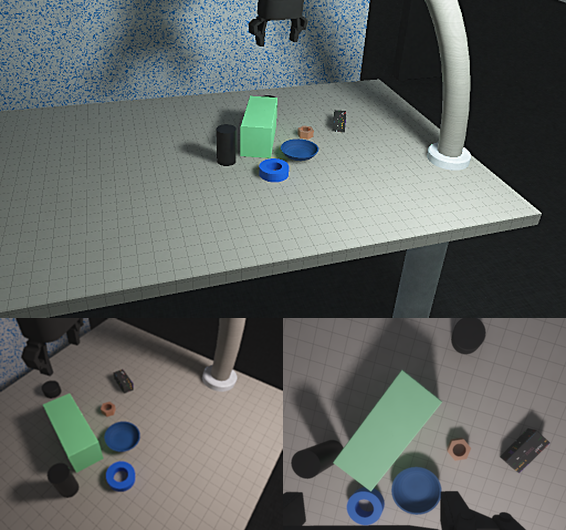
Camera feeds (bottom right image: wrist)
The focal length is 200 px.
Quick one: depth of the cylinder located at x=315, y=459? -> 25.8 centimeters
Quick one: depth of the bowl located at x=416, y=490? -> 33.4 centimeters
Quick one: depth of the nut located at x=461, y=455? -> 31.8 centimeters
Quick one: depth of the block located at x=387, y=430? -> 25.5 centimeters
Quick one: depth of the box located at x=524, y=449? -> 30.1 centimeters
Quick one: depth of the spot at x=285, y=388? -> 32.6 centimeters
